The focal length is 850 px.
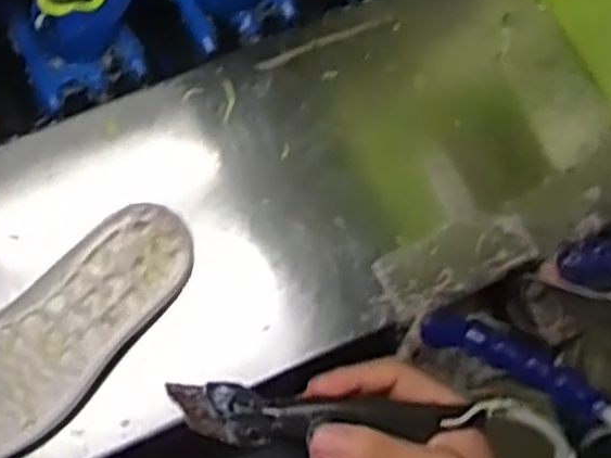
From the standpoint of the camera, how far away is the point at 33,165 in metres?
0.619

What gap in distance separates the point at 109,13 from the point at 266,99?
14.6cm

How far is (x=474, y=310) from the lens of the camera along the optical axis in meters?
0.703

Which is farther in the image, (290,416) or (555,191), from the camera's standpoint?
(555,191)

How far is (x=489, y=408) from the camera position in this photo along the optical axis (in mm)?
430

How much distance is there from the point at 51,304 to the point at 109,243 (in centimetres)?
5.8

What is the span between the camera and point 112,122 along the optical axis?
637 millimetres

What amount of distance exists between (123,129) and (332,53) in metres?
0.176

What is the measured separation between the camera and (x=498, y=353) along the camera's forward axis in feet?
1.805

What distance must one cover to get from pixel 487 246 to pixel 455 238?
2.6 cm

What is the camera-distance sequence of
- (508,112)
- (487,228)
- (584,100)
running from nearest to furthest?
1. (487,228)
2. (584,100)
3. (508,112)

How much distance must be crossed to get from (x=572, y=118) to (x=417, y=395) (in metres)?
0.393

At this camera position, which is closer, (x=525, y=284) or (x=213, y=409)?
(x=213, y=409)

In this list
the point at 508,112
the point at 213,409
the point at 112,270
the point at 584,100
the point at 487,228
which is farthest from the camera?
the point at 508,112

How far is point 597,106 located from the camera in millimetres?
715

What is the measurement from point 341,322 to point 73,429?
20.4 cm

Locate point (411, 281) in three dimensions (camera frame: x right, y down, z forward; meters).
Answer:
(0.075, 0.037, 0.630)

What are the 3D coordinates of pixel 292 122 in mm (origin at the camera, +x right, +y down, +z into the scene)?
(-10, -83, 655)

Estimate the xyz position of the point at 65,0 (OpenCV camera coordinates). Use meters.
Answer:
(-0.181, -0.173, 0.615)

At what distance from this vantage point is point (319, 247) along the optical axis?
2.083 ft

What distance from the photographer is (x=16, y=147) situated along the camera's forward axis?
2.032ft

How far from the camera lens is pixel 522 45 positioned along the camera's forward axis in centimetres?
69.6
